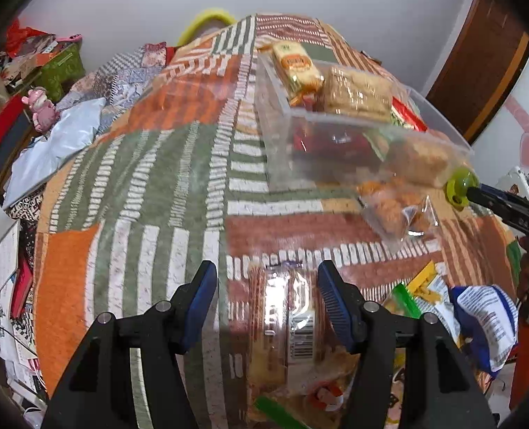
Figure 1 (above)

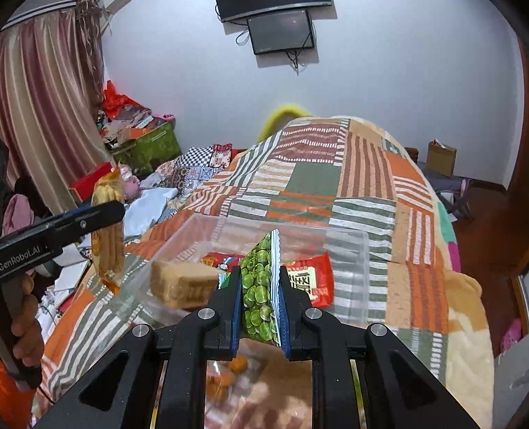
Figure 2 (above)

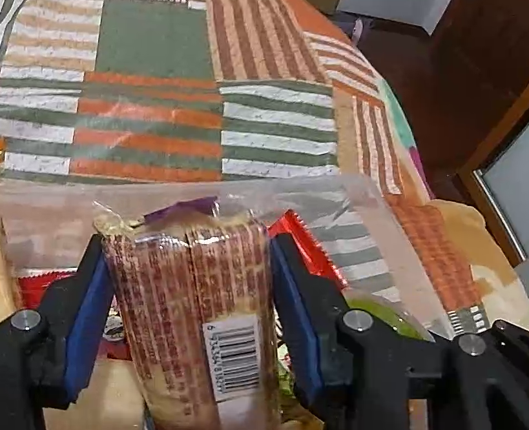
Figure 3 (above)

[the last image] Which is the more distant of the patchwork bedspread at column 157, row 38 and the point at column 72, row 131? The patchwork bedspread at column 157, row 38.
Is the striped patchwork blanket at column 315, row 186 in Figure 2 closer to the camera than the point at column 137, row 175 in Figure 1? No.
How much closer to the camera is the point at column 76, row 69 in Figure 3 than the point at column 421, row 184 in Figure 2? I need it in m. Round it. 0.10 m.
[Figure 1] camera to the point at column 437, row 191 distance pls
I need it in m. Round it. 0.21 m.
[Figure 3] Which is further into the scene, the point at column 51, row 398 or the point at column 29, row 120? The point at column 29, row 120.
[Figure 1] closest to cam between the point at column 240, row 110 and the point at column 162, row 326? The point at column 162, row 326.
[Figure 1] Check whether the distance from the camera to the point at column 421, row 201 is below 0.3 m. Yes.
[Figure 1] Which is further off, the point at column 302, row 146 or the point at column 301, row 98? The point at column 301, row 98.
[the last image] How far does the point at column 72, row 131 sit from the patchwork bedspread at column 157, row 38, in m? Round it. 0.14 m.
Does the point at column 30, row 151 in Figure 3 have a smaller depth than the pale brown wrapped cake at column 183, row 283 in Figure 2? No.
